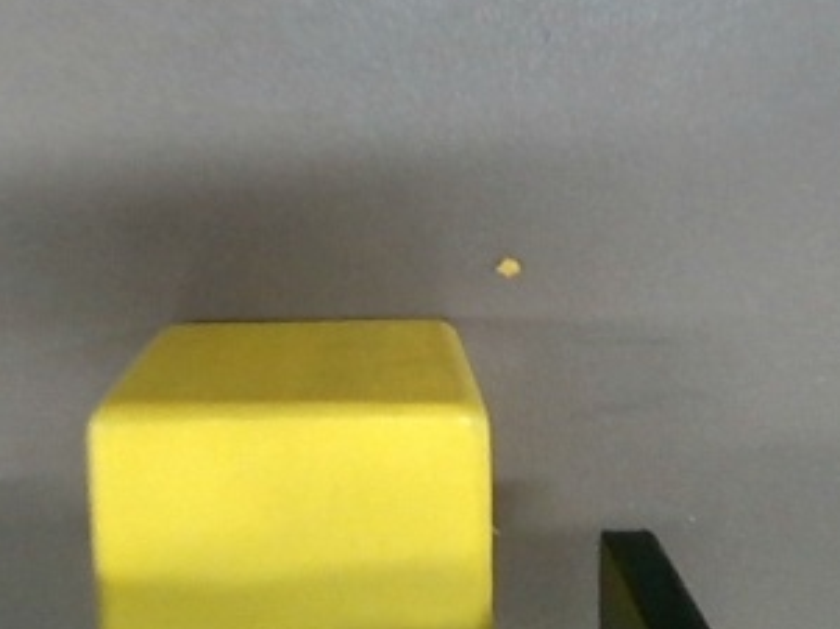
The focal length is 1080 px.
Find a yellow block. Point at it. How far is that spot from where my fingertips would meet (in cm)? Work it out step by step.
Where the fingertips would meet: pixel (283, 555), depth ≈ 16.4 cm
Yellow block: pixel (287, 471), depth ≈ 12.9 cm
Forward = object depth − fingertip depth = 12.9 − 16.4 = -3.5 cm
Right of the fingertips ≈ 0.3 cm
Down from the fingertips ≈ -2.3 cm
Distance = √(forward² + right² + down²) = √((-3.5)² + 0.3² + (-2.3)²) = 4.2 cm
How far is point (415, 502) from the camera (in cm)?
12.9
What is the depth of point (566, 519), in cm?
17.3
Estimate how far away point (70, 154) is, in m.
0.170
